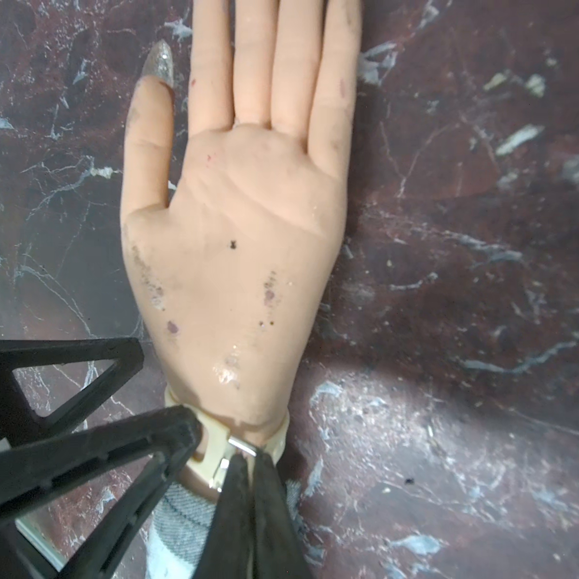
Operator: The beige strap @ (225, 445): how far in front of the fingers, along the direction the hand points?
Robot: 16 millimetres in the pointing direction.
